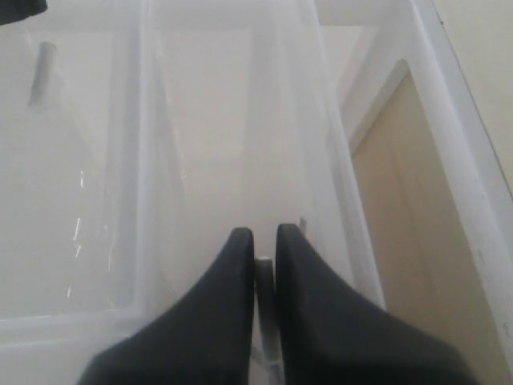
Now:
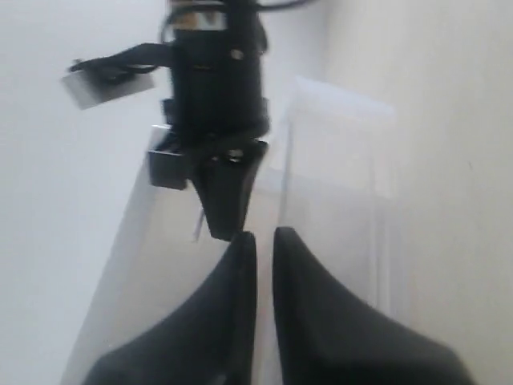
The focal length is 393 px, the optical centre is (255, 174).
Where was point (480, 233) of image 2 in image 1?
out of view
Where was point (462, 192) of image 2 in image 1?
out of view
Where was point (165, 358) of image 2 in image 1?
on the gripper
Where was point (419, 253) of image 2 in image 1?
[491, 0]
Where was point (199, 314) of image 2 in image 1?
on the gripper
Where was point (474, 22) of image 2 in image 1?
out of view
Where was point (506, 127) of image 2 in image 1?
out of view
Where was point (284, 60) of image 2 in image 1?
out of view
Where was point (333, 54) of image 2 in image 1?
out of view
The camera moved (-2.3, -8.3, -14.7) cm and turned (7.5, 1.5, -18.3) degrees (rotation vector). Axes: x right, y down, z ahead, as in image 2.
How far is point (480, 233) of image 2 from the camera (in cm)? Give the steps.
Match in image 1: out of view, so can't triangulate
Estimated depth ≈ 26.8 cm
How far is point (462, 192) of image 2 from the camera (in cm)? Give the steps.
Match in image 1: out of view, so can't triangulate
Estimated depth ≈ 29.7 cm
